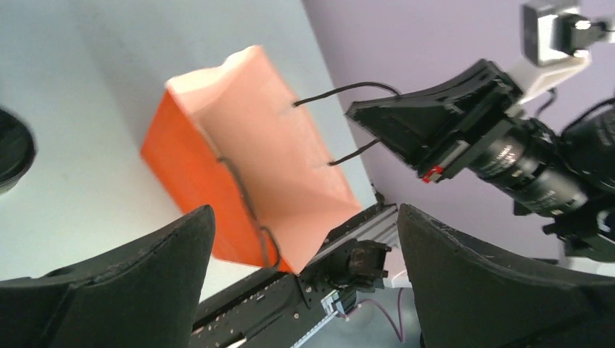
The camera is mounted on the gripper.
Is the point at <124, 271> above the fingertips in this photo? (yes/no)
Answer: No.
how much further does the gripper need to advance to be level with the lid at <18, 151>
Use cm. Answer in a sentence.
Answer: Along the tool axis, the lid at <18, 151> sits beyond the tool tip by 12.7 cm.
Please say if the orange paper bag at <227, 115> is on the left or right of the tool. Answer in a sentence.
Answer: For alignment with the orange paper bag at <227, 115>, the direction of travel is left.
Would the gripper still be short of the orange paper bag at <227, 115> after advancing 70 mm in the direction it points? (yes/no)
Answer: yes
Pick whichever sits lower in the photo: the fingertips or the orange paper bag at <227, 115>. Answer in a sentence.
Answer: In the photo, the fingertips appear lower than the orange paper bag at <227, 115>.
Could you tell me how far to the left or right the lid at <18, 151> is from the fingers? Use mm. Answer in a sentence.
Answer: To be in line with the lid at <18, 151>, the fingertips should slide 280 mm left.
